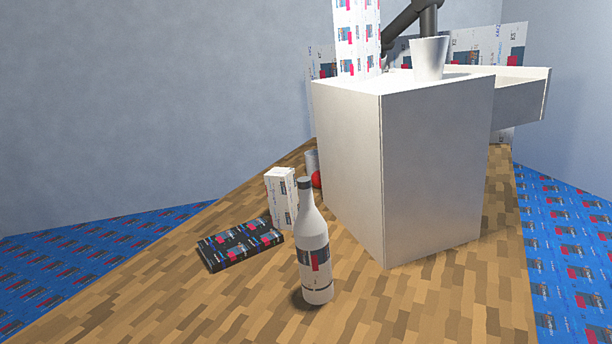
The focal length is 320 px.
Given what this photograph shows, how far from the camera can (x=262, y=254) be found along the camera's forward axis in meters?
0.947

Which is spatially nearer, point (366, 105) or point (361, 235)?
point (366, 105)

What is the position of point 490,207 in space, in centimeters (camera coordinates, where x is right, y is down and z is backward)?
(59.6, 11.4, -104.5)

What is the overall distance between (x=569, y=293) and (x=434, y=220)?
156.1 cm

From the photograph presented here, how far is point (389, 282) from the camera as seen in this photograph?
2.566 feet

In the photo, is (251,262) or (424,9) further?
(424,9)

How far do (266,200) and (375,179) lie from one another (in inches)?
24.29

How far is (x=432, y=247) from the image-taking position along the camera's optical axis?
85.5cm

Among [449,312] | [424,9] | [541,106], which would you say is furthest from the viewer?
[424,9]

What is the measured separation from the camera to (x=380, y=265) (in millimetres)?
841

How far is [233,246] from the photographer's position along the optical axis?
959 mm

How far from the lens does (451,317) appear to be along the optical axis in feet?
2.195

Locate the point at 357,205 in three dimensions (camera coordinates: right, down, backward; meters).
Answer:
(0.144, 0.092, -0.898)

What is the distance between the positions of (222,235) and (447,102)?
2.448 ft

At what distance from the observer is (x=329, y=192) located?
43.54 inches

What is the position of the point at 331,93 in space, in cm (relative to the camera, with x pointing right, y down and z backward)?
(7.1, -21.9, -89.5)

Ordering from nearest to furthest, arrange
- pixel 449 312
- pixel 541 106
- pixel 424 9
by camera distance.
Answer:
pixel 449 312
pixel 541 106
pixel 424 9

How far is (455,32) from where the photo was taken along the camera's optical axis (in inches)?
58.18

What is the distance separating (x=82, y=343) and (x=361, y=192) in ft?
2.415

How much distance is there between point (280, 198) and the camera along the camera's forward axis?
1015 mm

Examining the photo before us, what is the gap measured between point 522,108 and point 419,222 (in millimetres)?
392

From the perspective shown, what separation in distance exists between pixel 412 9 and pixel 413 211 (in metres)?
0.889

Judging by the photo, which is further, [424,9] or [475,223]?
[424,9]
